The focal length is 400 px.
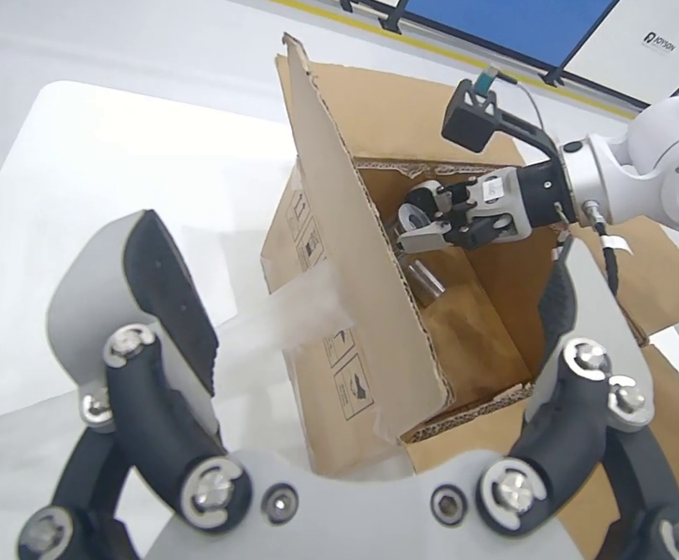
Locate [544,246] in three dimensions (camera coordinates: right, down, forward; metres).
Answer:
(0.242, -0.038, 0.457)

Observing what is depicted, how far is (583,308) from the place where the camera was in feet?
0.307

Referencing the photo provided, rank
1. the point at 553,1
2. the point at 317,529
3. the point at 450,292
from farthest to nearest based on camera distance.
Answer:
the point at 553,1, the point at 450,292, the point at 317,529

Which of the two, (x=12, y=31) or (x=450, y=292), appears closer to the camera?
(x=450, y=292)

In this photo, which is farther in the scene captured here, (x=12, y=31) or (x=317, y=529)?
(x=12, y=31)

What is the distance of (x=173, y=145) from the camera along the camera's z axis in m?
0.497

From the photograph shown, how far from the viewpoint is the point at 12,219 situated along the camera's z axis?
384 millimetres

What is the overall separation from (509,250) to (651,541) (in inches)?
18.71

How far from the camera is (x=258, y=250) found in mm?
468

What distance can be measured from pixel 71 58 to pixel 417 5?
190.2 centimetres

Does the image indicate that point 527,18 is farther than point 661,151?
Yes

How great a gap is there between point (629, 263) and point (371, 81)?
34.4cm

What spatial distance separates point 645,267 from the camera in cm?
41.1

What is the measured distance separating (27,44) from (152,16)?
0.499 meters

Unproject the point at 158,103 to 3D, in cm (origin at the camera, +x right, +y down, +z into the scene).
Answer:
(-24.4, -23.6, 52.0)

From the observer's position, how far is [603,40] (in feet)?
8.360

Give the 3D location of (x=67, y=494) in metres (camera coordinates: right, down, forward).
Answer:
(-0.049, 0.039, 0.078)

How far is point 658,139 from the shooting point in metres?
0.263

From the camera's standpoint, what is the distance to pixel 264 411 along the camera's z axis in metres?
0.388

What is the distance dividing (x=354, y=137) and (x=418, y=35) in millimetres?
2484

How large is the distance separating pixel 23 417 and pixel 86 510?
1.045ft

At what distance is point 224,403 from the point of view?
37.8 centimetres

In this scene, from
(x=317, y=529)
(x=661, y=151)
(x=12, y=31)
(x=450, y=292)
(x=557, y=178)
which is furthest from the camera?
(x=12, y=31)
